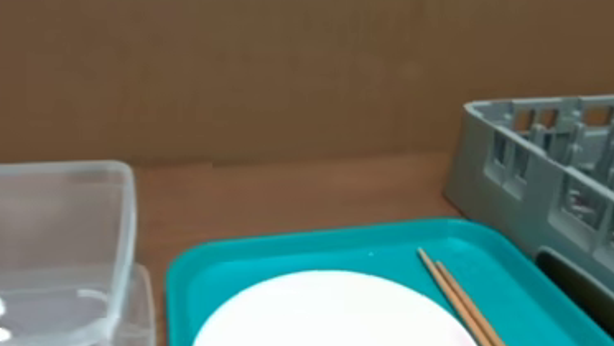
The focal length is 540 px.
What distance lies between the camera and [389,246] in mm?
489

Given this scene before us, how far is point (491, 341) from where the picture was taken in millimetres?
377

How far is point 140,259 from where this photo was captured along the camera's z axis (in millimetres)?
457

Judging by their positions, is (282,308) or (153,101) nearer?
(282,308)

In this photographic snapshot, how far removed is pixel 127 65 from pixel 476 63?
1.350ft

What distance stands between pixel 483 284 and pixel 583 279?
78 mm

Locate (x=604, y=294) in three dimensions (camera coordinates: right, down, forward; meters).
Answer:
(0.222, 0.090, 0.387)

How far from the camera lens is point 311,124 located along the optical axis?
0.65m

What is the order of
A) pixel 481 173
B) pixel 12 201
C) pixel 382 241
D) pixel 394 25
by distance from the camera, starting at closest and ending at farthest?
pixel 12 201
pixel 382 241
pixel 481 173
pixel 394 25

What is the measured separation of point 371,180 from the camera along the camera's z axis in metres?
0.62

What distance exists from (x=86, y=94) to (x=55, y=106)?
0.03 meters

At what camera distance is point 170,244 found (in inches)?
18.93

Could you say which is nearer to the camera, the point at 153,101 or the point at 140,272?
the point at 140,272

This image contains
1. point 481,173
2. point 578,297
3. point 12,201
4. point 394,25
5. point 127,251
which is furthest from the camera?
point 394,25

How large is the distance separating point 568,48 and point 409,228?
379mm

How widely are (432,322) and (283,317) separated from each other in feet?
0.35

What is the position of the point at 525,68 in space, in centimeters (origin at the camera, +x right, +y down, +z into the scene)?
(28.3, -13.4, 68.7)

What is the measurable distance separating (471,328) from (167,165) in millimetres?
390

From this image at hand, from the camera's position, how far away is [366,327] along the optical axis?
0.38 metres

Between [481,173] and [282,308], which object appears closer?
[282,308]

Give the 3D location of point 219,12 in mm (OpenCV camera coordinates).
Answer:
(-90, -166, 565)

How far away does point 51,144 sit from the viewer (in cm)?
58.4

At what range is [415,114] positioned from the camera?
67.5 centimetres
